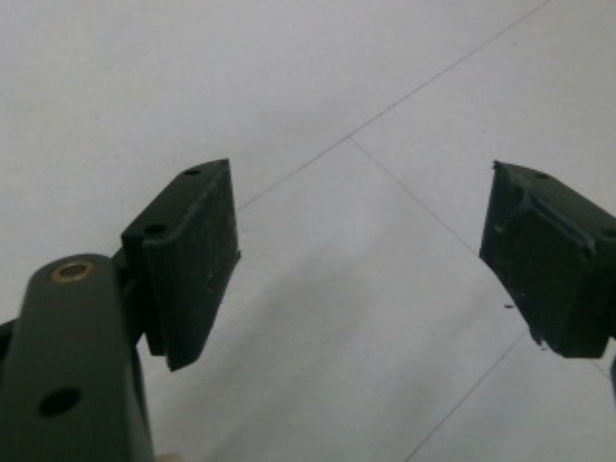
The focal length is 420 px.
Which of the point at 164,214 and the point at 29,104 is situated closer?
the point at 164,214

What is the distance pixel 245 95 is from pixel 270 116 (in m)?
0.015

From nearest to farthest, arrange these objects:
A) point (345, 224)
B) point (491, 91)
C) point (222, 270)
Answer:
1. point (222, 270)
2. point (345, 224)
3. point (491, 91)

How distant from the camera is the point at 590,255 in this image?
0.071 m

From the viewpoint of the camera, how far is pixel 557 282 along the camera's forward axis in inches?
3.16

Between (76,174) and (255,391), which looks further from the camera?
(76,174)

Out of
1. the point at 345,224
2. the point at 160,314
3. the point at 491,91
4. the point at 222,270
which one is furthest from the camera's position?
the point at 491,91

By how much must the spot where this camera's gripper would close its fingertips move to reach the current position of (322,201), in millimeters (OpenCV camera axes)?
(-6, -6, 40)

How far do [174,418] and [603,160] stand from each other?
17.3 centimetres

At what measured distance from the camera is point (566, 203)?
0.268ft

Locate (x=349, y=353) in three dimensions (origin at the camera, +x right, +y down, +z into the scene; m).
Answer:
(0.012, 0.036, 0.124)

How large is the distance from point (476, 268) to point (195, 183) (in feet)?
0.304

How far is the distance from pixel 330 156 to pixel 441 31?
0.285 feet

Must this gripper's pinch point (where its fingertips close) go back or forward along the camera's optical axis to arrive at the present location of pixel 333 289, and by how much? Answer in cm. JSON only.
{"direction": "forward", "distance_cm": 2.6}

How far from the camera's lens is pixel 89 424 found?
0.051m

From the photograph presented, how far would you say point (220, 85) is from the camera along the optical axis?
0.172m

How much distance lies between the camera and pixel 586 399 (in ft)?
0.380

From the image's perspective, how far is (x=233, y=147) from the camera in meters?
0.158

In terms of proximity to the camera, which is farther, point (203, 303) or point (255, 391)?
point (255, 391)

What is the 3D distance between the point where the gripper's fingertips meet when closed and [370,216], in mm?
39

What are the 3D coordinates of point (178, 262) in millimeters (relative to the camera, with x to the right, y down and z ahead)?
(-24, 6, 78)

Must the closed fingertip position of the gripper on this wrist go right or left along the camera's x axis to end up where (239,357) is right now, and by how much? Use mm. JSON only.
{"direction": "left", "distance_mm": 31}

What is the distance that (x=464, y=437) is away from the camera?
0.112 meters

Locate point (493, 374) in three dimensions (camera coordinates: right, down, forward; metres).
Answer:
(0.055, 0.042, 0.120)

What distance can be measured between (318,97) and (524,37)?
0.101 meters

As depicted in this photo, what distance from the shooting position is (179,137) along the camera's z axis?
16.1 cm

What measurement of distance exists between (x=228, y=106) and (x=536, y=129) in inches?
4.81
